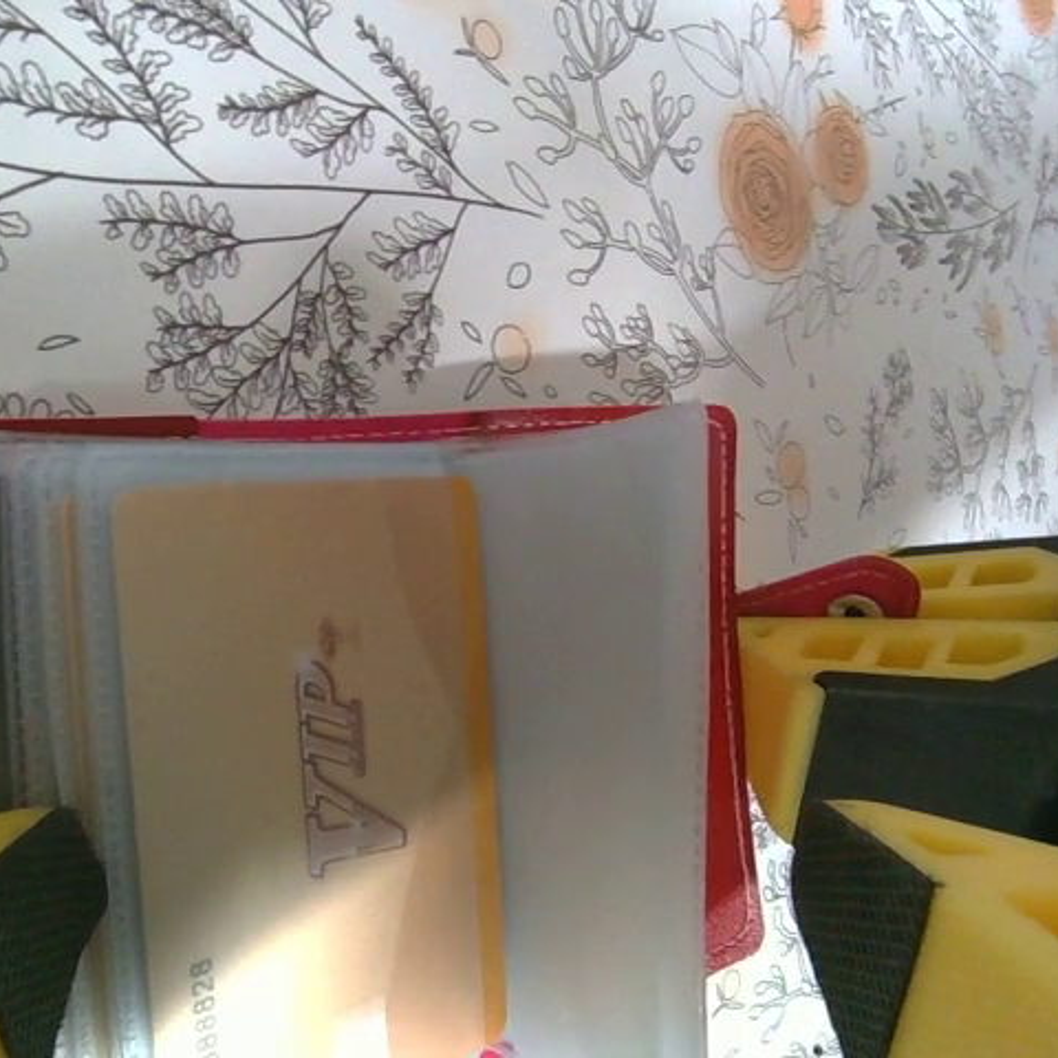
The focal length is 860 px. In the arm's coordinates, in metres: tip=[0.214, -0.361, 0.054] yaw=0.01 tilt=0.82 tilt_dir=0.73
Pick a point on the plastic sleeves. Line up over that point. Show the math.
Plastic sleeves: at (594, 728)
Spot straight below the gripper: (370, 817)
Error right in the image ≈ 0.023 m
Error up in the image ≈ 0.011 m
Image right, in the arm's axes = (cos(yaw), sin(yaw)) = (cos(0.01), sin(0.01)) = (1.000, 0.010)
Image up, in the arm's axes = (-sin(yaw), cos(yaw)) = (-0.010, 1.000)
Move = error right · image right + error up · image up = 0.023 · (1.000, 0.010) + 0.011 · (-0.010, 1.000) = (0.023, 0.011) m
Target = tip + move = (0.214, -0.361) + (0.023, 0.011) = (0.237, -0.350) m
Distance to move = √(0.023² + 0.011²) = 0.025 m
Lined up already (within 0.02 m)? 0.025 ≥ 0.02, so no
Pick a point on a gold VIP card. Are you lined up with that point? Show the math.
Gold VIP card: at (307, 750)
Spot straight below the gripper: (370, 817)
Error right in the image ≈ -0.009 m
Error up in the image ≈ 0.010 m
Image right, in the arm's axes = (cos(yaw), sin(yaw)) = (cos(0.01), sin(0.01)) = (1.000, 0.010)
Image up, in the arm's axes = (-sin(yaw), cos(yaw)) = (-0.010, 1.000)
Move = error right · image right + error up · image up = -0.009 · (1.000, 0.010) + 0.010 · (-0.010, 1.000) = (-0.009, 0.010) m
Target = tip + move = (0.214, -0.361) + (-0.009, 0.010) = (0.205, -0.351) m
Distance to move = √((-0.009)² + 0.010²) = 0.013 m
Lined up (within 0.02 m)? 0.013 < 0.02, so yes
